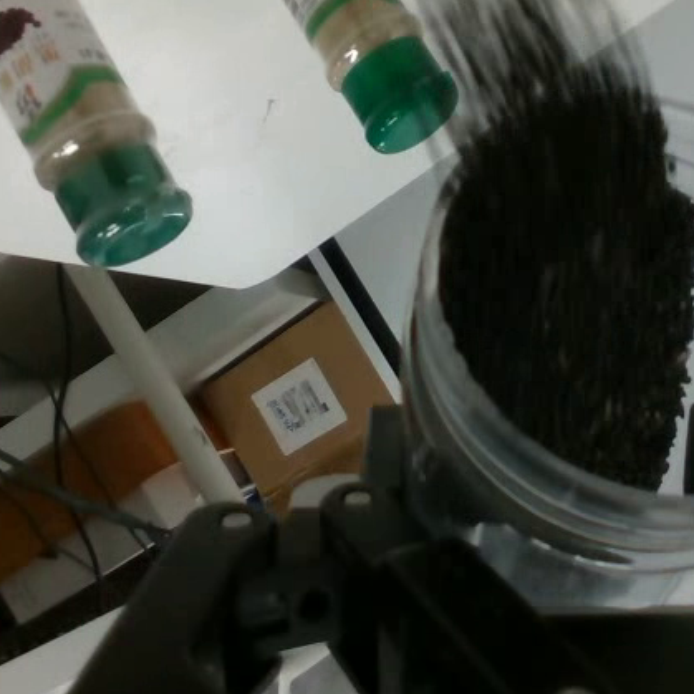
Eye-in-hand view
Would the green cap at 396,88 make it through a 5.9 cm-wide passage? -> Yes
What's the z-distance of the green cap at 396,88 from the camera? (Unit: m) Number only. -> 0.332
